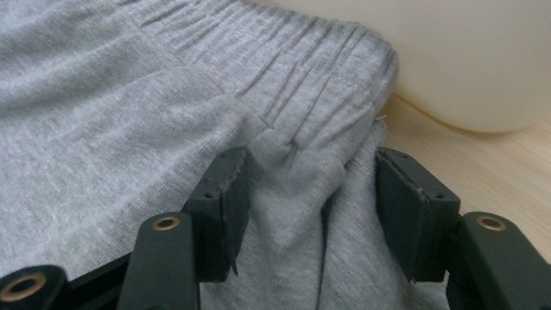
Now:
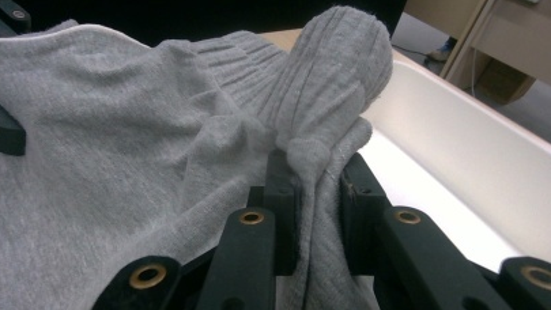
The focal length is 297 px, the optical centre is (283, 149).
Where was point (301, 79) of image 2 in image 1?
moved
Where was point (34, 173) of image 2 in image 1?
out of view
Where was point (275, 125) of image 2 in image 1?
moved
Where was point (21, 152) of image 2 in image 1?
out of view
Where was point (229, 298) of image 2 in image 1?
on the gripper
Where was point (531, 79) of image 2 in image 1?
out of view
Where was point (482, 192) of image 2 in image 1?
out of view
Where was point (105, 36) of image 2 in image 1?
out of view
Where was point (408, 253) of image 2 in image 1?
on the gripper
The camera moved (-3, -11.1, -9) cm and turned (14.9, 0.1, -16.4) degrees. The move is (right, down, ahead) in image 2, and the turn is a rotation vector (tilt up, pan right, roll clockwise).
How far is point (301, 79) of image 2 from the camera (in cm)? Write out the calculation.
In image 1: it moved, so can't triangulate
Depth by eye ≈ 10.0 cm
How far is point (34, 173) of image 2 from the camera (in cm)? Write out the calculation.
In image 1: out of view, so can't triangulate
Depth by eye ≈ 11.5 cm
